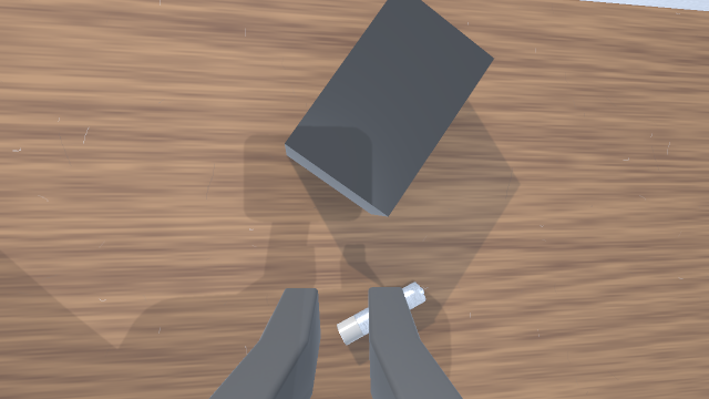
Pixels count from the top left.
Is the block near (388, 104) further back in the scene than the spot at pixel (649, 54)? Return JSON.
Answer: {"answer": false}
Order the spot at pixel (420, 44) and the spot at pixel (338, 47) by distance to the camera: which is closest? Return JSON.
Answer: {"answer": "spot at pixel (420, 44)"}
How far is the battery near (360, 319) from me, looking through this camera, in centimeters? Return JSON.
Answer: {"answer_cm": 18.0}
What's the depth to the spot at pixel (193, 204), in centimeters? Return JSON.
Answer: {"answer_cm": 17.8}
